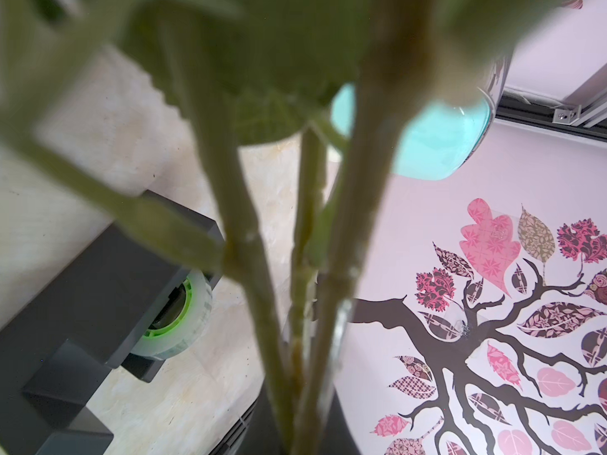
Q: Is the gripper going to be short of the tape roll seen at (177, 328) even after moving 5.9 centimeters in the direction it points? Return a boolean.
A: false
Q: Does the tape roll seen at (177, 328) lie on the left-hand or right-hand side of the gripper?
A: Left, I think.
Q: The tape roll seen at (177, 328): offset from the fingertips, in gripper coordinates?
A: It's 5.8 centimeters left, 3.1 centimeters down and 3.7 centimeters forward.
